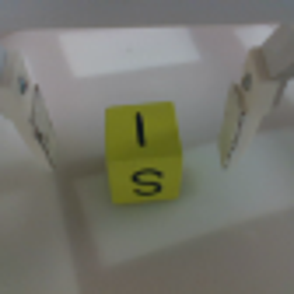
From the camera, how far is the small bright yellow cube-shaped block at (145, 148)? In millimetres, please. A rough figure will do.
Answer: 157 mm
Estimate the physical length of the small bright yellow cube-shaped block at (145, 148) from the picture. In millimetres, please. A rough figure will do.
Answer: 44 mm
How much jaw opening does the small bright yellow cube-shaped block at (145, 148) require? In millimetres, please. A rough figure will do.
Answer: 31 mm
